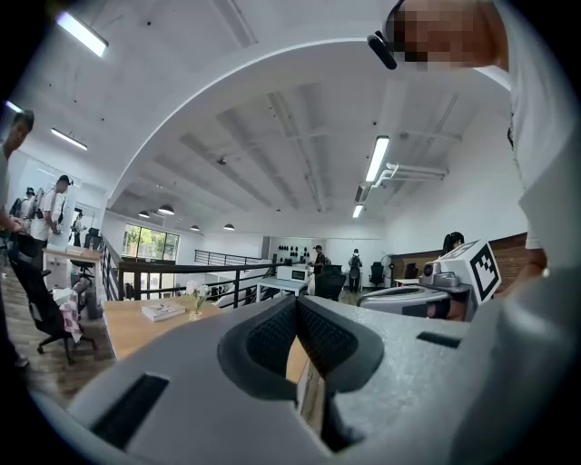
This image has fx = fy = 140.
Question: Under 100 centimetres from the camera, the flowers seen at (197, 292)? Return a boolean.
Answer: true

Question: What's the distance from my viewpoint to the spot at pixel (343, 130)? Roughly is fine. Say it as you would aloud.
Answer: two hundred seven centimetres

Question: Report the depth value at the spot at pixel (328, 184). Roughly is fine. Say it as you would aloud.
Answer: four hundred six centimetres

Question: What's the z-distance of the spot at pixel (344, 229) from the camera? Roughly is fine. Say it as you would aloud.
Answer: five hundred eighty-four centimetres

